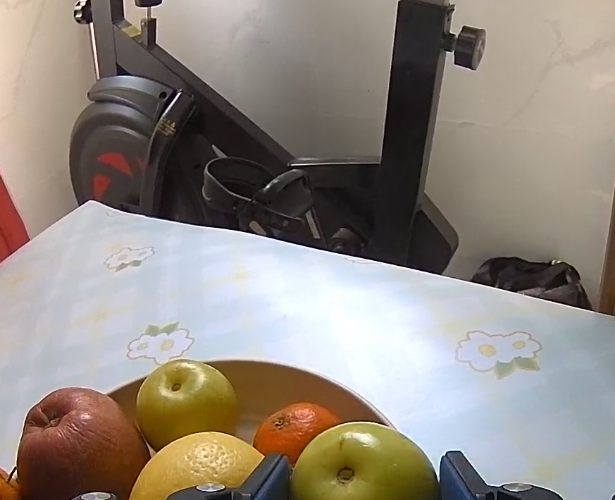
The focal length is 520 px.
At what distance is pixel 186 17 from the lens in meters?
1.130

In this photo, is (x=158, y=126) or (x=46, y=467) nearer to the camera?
(x=46, y=467)

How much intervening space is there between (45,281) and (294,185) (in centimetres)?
31.9

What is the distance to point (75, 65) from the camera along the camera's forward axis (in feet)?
3.982

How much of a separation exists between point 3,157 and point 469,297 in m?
1.152

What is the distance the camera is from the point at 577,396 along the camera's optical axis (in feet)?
0.731

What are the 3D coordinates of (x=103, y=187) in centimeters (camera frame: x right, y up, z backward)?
(-44.9, 15.0, -109.9)

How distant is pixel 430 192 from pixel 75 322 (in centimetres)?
81.2

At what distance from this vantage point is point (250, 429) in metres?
0.233

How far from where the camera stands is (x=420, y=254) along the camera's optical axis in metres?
0.791

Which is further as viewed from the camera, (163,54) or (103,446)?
(163,54)

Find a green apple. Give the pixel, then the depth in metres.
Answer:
(365, 494), 0.116 metres

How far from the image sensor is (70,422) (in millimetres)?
186

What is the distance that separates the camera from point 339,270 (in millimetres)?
357

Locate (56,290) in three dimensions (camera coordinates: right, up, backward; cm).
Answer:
(-21.6, -2.7, -41.6)

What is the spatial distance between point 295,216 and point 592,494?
453 millimetres

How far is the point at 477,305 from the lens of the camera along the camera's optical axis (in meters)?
0.300

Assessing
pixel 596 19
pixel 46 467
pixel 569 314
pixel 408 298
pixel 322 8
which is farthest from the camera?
pixel 322 8
